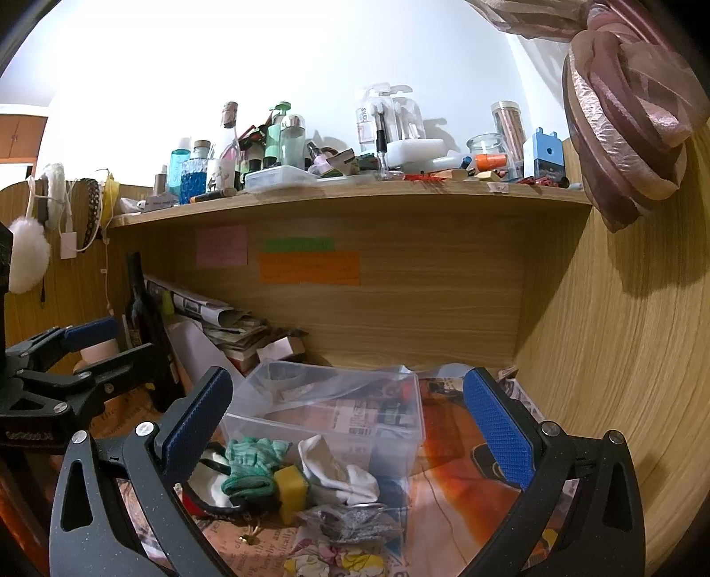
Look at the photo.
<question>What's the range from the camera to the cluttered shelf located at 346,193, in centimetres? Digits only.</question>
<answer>26.9</answer>
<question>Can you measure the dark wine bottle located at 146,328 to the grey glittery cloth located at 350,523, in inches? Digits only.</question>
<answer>16.5</answer>
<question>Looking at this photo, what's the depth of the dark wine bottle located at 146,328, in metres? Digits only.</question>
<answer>0.371</answer>
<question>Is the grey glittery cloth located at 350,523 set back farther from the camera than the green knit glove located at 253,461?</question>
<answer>no</answer>
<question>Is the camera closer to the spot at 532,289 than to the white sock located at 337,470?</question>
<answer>no</answer>
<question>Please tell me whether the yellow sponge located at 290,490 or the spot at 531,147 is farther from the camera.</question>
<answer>spot at 531,147</answer>
